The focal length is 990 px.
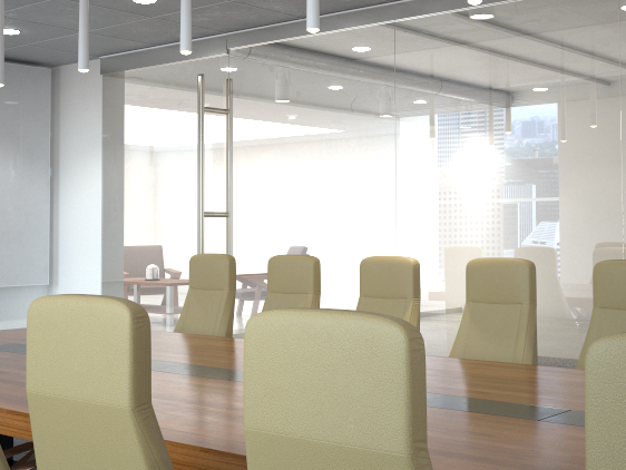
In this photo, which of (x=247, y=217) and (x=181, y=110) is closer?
(x=247, y=217)

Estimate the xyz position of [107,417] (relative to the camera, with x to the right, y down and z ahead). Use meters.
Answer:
(-0.50, 0.44, 2.44)

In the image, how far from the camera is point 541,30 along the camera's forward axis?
24.3 ft

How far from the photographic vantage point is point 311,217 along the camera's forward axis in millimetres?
8929

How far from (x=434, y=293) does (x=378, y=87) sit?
1833 millimetres

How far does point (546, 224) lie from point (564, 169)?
0.43 m

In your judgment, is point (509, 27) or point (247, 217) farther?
point (247, 217)

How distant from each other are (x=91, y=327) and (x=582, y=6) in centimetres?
569

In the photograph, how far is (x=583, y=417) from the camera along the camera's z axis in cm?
355

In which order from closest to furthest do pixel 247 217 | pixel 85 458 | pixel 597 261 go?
pixel 85 458 → pixel 597 261 → pixel 247 217

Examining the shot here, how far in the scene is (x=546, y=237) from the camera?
24.3 ft

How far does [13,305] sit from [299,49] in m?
4.66

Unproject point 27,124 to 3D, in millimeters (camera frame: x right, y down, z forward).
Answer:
(-3206, -1248, 11128)

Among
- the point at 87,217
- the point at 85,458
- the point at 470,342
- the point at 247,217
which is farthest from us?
the point at 87,217

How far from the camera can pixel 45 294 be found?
37.9 ft

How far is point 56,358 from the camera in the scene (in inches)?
101

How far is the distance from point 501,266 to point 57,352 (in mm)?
3534

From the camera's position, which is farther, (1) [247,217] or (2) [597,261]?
(1) [247,217]

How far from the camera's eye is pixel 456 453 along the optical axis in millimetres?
2991

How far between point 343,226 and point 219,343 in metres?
2.93

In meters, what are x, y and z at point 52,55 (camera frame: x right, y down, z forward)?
(-2.84, -1.97, 10.79)

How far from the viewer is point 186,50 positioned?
5.83 m

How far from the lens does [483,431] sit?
3313 mm
